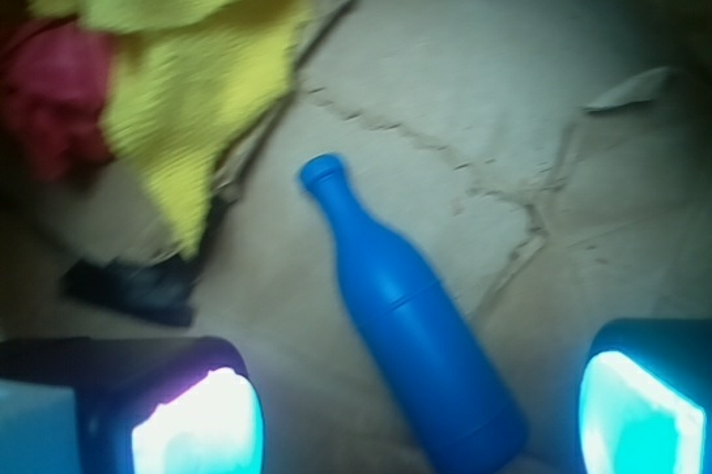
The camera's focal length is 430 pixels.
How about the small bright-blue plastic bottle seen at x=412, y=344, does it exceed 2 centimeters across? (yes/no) Yes
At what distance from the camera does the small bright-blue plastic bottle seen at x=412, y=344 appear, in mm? 129 millimeters
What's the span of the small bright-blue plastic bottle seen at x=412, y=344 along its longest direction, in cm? 11.4 centimeters
